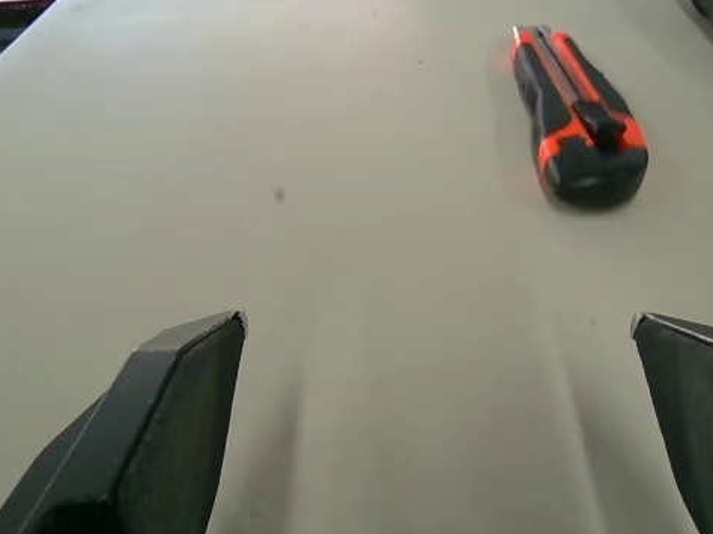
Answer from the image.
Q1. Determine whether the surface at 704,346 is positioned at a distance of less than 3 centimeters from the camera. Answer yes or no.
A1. No

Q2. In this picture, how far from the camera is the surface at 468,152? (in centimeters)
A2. 20.6 centimeters

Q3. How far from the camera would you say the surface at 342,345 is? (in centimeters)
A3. 14.3 centimeters

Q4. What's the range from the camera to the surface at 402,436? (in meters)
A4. 0.123 meters

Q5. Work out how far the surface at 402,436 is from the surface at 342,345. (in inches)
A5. 1.1 inches

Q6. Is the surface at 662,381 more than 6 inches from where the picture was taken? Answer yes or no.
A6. No

